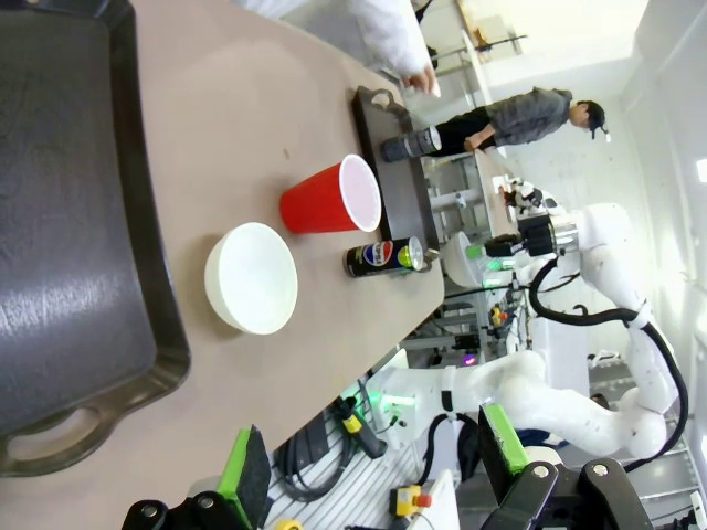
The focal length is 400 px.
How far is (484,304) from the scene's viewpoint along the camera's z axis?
2.510 m

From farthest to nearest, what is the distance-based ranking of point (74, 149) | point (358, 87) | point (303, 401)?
point (358, 87) > point (303, 401) > point (74, 149)

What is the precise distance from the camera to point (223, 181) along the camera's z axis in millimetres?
429

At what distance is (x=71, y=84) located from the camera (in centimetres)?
26.2

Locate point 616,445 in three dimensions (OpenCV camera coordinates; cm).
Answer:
(57.5, 38.0, 68.1)

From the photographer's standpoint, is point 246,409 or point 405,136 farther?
point 405,136

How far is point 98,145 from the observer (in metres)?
0.289

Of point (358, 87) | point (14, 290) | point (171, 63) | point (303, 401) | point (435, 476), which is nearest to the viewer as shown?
point (14, 290)

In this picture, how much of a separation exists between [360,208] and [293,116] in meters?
0.198

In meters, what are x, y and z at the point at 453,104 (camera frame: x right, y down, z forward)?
(0.948, -1.579, 3.493)

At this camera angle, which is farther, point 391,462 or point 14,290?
point 391,462

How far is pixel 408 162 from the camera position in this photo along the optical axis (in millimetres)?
958

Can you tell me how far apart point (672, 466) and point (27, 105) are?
437.9 centimetres

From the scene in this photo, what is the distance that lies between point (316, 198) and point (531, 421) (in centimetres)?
64.6

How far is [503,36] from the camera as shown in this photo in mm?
3139

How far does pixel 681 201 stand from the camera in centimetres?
276.5

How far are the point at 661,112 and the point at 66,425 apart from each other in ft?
13.836

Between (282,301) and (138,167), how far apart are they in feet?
0.650

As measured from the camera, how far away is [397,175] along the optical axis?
875 mm

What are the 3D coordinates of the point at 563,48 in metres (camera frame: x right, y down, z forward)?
(1.924, -2.038, 2.905)

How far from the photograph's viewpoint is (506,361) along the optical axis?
2.852 feet

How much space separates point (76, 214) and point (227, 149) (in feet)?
0.687

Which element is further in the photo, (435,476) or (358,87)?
(435,476)
